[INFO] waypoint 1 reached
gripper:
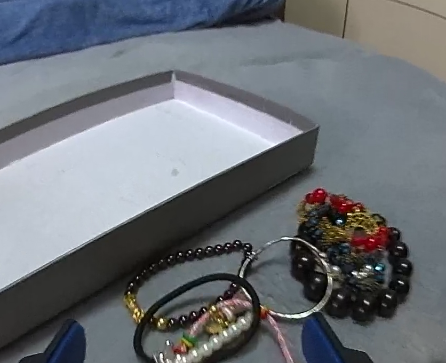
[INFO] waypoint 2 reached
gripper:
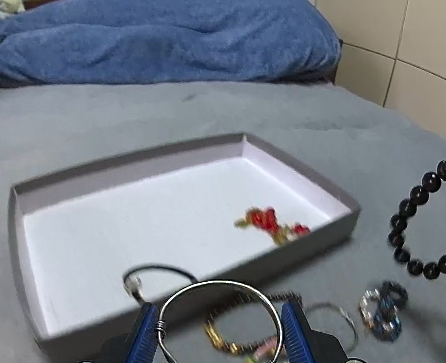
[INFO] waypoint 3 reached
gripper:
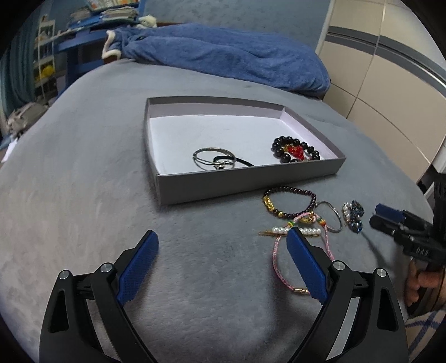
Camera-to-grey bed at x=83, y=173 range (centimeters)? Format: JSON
{"estimate_cm": 14.4}
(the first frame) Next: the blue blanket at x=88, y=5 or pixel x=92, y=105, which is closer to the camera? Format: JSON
{"estimate": "pixel x=92, y=105"}
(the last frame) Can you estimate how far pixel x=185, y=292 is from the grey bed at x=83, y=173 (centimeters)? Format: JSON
{"estimate_cm": 16.2}
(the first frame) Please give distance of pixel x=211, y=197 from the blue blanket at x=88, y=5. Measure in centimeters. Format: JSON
{"estimate_cm": 89.0}
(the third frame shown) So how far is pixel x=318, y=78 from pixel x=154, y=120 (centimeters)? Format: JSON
{"estimate_cm": 103.3}
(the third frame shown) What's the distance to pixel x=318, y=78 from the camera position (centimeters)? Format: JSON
{"estimate_cm": 78.2}
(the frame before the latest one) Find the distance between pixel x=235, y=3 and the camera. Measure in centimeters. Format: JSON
{"estimate_cm": 106.0}
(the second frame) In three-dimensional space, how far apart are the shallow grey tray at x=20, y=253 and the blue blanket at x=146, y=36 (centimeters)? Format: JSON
{"estimate_cm": 87.6}
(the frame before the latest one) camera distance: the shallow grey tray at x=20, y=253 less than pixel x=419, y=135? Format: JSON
{"estimate": true}
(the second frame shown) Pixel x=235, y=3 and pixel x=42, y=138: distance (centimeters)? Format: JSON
{"estimate_cm": 93.1}
